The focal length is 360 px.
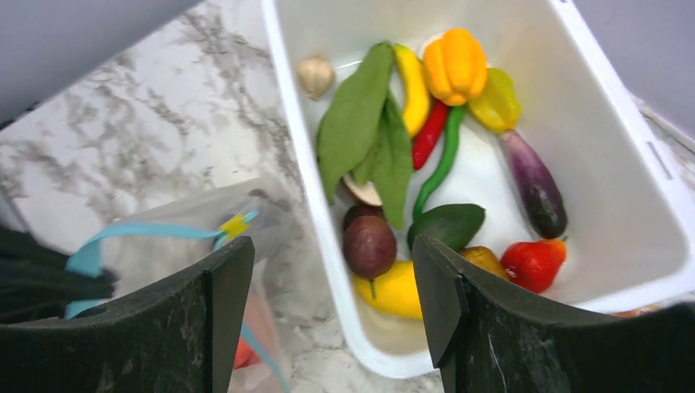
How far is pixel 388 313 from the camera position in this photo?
0.399 metres

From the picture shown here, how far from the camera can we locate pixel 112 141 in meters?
0.488

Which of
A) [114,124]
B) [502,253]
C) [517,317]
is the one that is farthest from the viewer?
[114,124]

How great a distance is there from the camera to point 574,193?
0.406 m

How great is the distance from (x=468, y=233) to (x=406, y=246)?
0.074 meters

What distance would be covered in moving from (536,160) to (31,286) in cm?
47.1

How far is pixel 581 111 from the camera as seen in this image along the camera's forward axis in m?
0.367

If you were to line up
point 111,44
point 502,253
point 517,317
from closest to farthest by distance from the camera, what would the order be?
point 517,317
point 502,253
point 111,44

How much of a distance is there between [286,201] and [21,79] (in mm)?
430

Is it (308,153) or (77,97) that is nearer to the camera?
(308,153)

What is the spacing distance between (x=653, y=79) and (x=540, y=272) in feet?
1.132

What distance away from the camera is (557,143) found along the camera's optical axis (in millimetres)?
412

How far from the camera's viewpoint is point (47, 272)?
0.565 feet

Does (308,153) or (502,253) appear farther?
(502,253)

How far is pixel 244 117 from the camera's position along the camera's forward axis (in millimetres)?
497

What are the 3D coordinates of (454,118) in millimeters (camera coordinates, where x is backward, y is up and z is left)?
(-468, 107, -138)

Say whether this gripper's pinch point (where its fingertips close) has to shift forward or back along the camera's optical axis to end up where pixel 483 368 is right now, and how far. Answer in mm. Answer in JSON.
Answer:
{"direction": "back", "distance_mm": 74}

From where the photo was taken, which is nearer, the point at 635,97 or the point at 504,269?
the point at 504,269

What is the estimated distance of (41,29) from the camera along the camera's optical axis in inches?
18.79

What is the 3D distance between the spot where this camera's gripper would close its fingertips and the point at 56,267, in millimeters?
145

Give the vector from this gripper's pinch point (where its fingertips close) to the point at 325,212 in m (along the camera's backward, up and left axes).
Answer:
(-0.153, 0.007, 0.014)

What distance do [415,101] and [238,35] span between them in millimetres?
298

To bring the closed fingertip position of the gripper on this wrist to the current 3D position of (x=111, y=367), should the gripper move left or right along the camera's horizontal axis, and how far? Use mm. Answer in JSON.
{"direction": "left", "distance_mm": 33}

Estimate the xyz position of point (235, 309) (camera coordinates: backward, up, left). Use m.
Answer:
(-0.121, -0.038, 0.039)

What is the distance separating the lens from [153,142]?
1.595 feet

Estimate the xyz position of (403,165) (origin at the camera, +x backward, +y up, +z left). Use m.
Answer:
(-0.430, 0.040, -0.065)

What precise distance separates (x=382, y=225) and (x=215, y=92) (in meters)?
0.329
